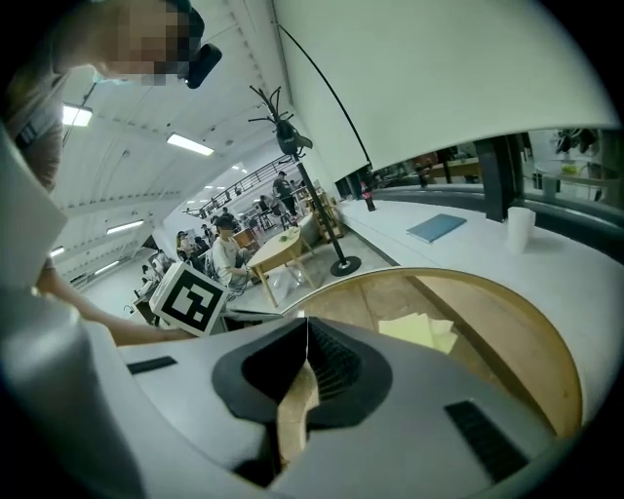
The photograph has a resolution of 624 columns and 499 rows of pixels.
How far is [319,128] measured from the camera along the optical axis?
165.8 centimetres

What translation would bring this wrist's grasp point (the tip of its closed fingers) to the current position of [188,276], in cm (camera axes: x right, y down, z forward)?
(-12.6, -2.1, 2.9)

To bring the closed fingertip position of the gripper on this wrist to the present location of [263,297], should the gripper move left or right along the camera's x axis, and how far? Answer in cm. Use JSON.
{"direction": "left", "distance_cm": 48.6}

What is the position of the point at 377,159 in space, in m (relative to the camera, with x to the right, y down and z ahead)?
(0.476, -0.613, 0.884)

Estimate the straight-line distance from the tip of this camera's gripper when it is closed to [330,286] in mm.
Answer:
327

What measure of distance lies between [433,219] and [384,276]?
1.508 feet

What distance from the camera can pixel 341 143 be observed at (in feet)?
4.27

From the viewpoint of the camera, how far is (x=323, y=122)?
141.1cm

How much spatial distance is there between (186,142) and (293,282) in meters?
2.82

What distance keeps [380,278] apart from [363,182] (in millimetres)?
970

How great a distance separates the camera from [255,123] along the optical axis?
2715 mm

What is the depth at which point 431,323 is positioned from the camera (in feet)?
0.55

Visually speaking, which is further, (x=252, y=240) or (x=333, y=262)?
(x=252, y=240)

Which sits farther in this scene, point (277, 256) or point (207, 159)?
point (207, 159)

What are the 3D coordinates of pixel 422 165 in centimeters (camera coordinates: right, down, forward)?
(98.9, -71.9, 100.3)

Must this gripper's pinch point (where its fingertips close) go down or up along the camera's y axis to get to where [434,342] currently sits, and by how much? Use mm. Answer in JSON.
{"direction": "down", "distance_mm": 75}

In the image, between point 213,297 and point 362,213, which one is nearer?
point 213,297

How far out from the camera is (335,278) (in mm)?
1257

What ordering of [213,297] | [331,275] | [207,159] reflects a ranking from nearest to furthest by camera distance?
[213,297]
[331,275]
[207,159]

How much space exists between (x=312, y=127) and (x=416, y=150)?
6.735 feet

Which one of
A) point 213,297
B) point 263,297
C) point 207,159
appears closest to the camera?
point 213,297

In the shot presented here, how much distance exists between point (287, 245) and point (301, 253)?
1120 millimetres

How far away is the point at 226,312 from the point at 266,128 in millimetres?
4506

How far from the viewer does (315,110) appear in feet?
4.62

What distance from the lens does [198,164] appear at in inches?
116.16

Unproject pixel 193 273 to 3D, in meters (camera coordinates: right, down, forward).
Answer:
(-0.130, 0.029, 0.140)

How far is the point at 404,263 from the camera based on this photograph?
0.80 meters
